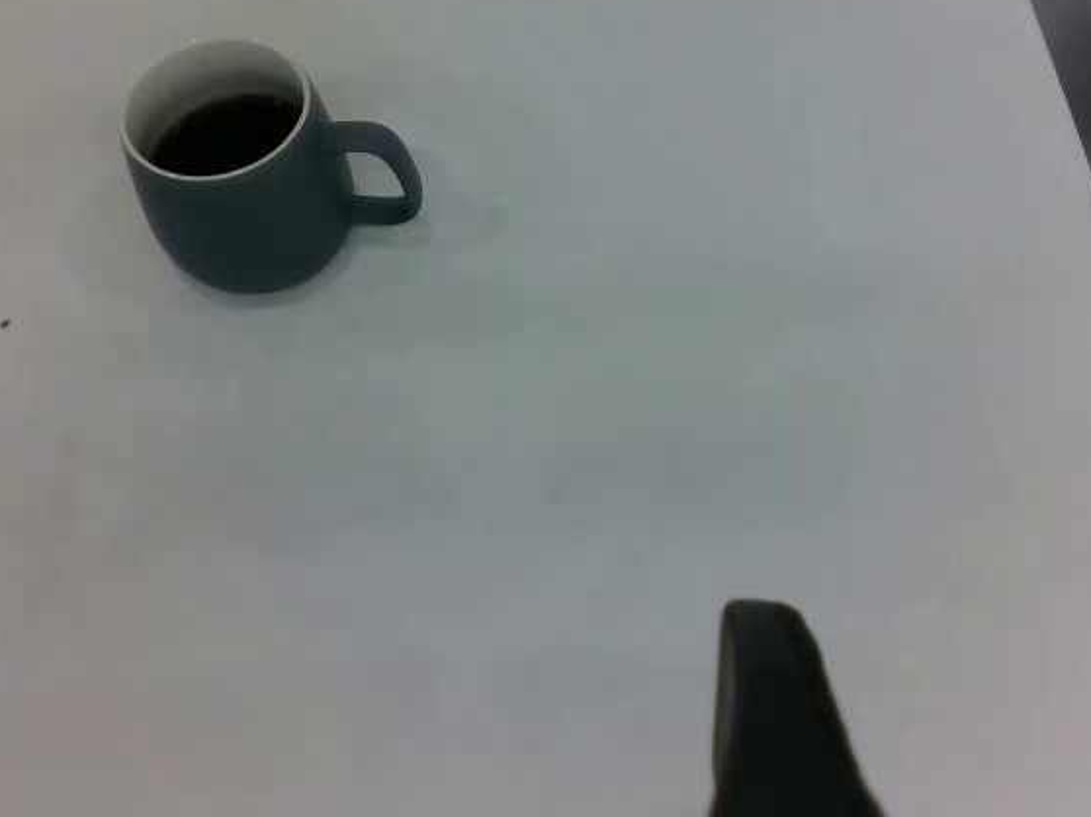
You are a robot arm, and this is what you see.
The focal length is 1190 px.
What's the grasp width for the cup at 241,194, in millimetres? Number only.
94
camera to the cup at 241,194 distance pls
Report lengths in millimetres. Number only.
503
